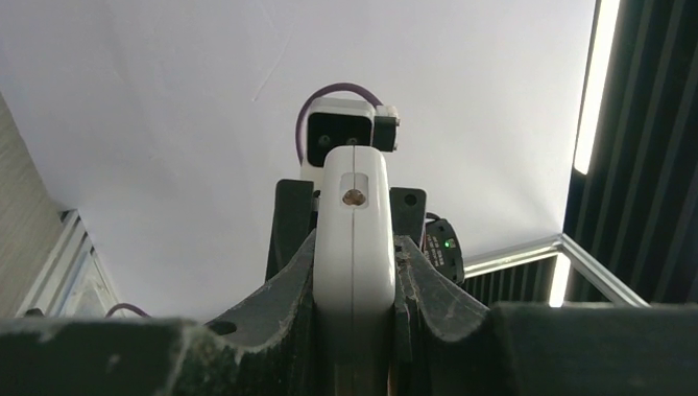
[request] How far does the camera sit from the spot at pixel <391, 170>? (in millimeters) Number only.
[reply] 829
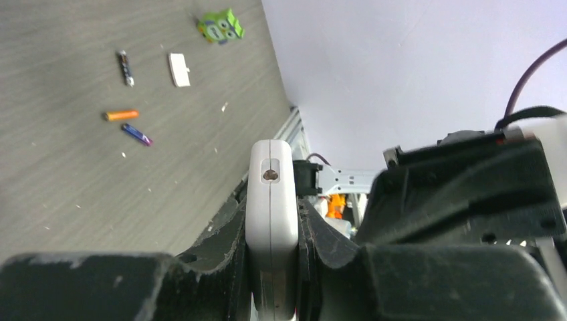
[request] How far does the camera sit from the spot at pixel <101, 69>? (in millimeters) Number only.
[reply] 345
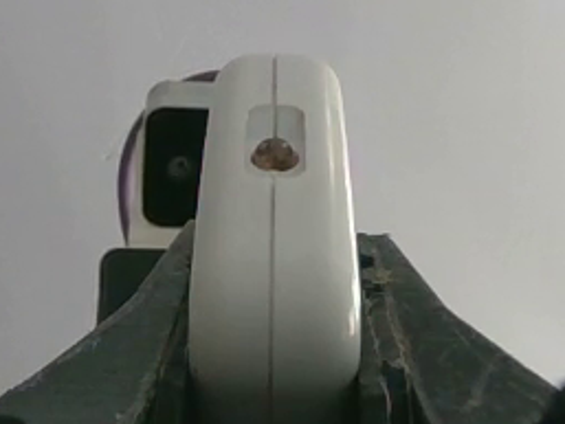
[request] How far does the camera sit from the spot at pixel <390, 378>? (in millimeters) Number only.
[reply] 89
